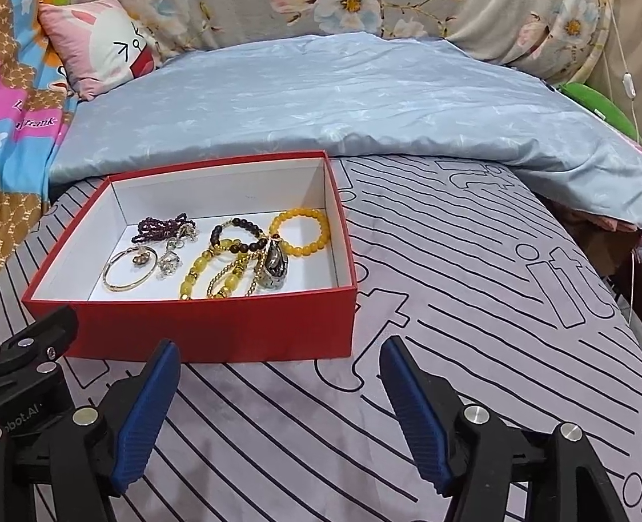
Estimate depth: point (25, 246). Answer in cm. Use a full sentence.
The estimated depth of point (25, 246) from the camera is 33 centimeters.
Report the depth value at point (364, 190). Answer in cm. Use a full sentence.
From the viewpoint of this photo, point (364, 190) is 39 centimeters away.
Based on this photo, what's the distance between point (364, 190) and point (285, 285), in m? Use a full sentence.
The distance from point (364, 190) to point (285, 285) is 0.17 meters.
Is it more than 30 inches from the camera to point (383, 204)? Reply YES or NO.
NO
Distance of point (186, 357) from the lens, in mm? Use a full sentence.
Point (186, 357) appears at a camera distance of 223 millimeters.
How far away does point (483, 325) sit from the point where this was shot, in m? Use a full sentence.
From where the picture was taken, point (483, 325) is about 0.25 meters away.
